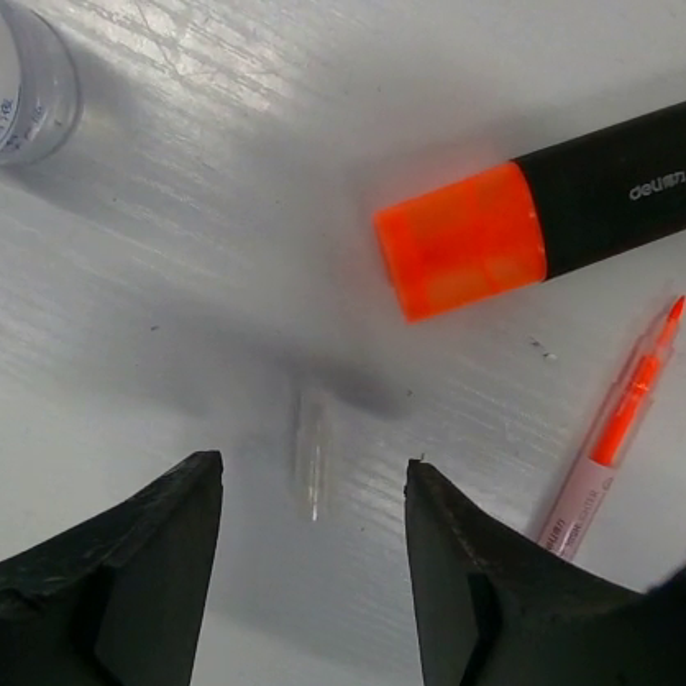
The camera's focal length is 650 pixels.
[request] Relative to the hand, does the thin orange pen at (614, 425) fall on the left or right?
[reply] right
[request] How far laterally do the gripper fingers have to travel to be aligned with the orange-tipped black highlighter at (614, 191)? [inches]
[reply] 2.5 right
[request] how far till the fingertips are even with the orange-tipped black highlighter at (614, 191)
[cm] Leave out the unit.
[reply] 3.6
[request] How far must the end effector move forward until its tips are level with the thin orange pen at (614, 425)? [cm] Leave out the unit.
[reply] 1.8
